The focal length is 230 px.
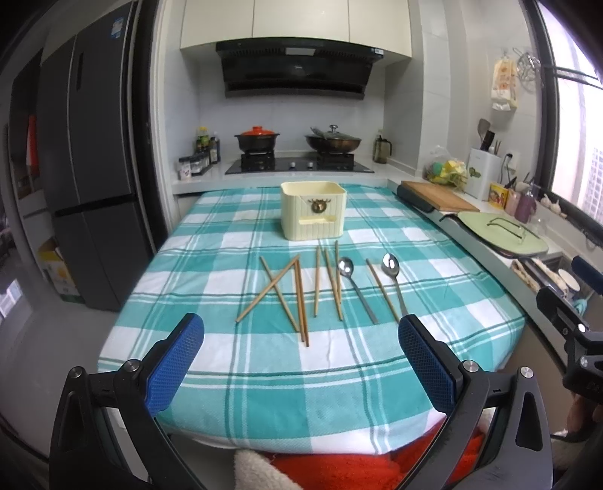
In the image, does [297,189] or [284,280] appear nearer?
[284,280]

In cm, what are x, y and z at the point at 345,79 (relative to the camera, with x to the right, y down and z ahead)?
(27.4, -102.4, 111.1)

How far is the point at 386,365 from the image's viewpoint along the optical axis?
0.288 m

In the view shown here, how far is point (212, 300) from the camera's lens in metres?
0.403

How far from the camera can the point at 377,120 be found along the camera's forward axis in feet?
4.548

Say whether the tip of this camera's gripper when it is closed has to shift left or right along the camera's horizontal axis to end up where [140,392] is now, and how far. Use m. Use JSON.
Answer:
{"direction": "left", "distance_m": 0.053}

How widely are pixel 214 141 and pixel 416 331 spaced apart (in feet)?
4.890

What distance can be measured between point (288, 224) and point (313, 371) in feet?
1.259

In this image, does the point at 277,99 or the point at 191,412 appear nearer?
the point at 191,412

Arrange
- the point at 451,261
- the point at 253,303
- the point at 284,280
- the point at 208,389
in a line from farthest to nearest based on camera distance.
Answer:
the point at 451,261 → the point at 284,280 → the point at 253,303 → the point at 208,389

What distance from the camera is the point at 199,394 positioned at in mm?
241

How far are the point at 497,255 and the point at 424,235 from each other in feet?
0.821

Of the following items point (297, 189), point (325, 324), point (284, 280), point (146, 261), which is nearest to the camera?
point (325, 324)

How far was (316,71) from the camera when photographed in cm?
106.5

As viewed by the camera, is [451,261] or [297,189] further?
[297,189]

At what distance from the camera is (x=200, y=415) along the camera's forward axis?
214mm

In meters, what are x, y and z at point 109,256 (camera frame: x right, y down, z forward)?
(-1.068, 0.041, 0.987)

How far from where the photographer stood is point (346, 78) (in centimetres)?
110.3

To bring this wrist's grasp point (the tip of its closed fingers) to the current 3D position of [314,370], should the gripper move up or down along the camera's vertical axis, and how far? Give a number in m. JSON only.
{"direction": "down", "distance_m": 0.130}

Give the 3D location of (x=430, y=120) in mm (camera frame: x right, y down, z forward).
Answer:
(702, -688, 958)

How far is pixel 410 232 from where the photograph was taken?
659 millimetres

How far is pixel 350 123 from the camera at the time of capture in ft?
4.574

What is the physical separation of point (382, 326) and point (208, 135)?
1396 mm

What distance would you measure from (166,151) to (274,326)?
915 mm

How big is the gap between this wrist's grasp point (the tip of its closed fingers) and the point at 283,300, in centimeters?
28.5

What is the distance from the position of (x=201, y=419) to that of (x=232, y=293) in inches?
9.75

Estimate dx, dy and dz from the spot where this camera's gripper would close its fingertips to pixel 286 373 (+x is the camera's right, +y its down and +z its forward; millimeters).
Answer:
(-17, 132, 152)
